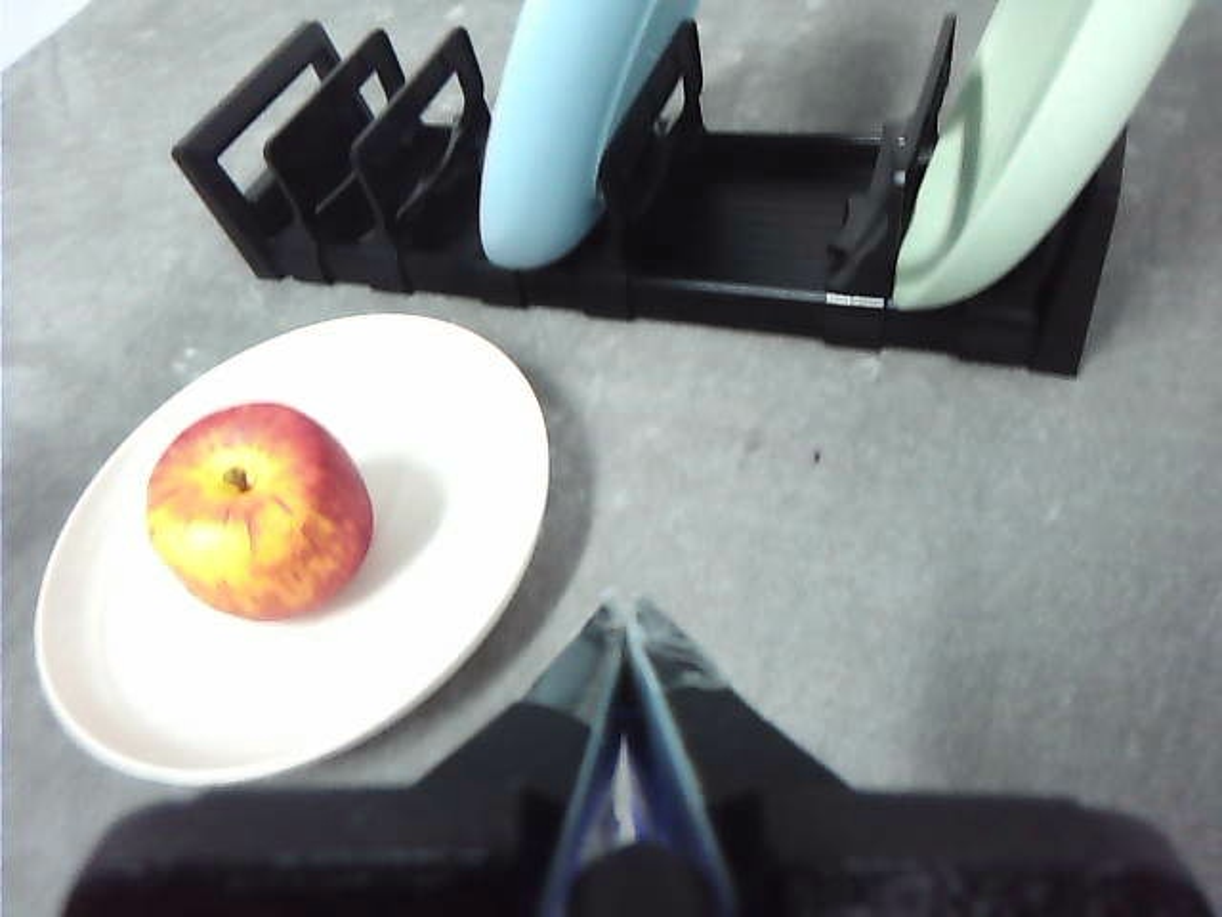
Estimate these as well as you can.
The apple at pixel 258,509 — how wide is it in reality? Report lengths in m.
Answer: Something like 0.075 m.
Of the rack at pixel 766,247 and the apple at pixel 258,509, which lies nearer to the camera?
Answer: I'd say the apple.
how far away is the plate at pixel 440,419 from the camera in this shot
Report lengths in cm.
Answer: Looks like 36.1 cm.
